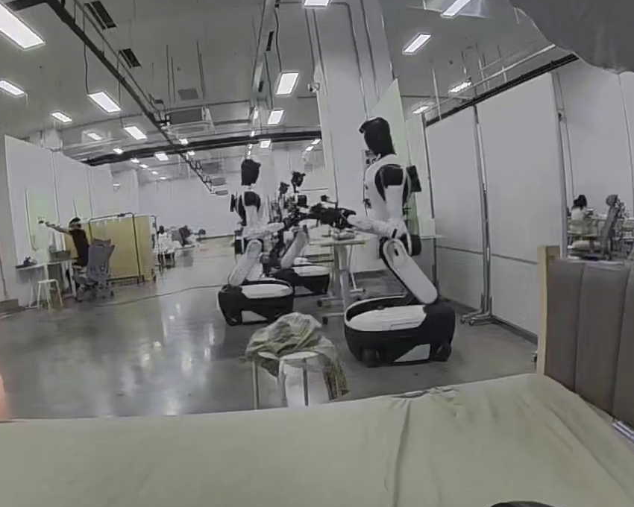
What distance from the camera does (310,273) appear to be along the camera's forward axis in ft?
17.152

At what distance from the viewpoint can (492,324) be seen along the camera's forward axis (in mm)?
3410

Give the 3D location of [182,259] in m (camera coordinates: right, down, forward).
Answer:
(-2.496, 0.075, 7.657)

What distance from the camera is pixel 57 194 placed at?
7.331m

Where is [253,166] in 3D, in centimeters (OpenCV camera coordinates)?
(-59.4, -85.6, 408.8)

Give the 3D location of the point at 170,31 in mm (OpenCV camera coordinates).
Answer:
(-2639, -4436, 7333)

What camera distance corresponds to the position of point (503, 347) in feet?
9.232

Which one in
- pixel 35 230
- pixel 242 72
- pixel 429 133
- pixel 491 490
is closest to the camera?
pixel 491 490

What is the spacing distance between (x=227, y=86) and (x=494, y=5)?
5.795m

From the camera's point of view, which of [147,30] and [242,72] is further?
[242,72]

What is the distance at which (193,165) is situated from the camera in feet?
26.020

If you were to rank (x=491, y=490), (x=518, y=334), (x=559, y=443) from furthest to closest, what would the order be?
(x=518, y=334) > (x=559, y=443) > (x=491, y=490)

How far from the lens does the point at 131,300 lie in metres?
6.244

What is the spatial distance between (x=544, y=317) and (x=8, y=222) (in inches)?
299.99

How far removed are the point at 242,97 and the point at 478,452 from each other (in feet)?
30.309

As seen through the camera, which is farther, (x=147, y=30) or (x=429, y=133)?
(x=147, y=30)

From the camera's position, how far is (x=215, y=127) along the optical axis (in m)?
8.810

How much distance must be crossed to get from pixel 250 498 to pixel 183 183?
7.926 metres

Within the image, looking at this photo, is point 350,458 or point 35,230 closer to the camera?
point 350,458

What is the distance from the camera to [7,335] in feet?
13.808

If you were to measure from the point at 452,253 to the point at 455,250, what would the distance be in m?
0.068

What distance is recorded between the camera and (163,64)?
8.318 meters

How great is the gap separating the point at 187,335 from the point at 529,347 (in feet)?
9.878
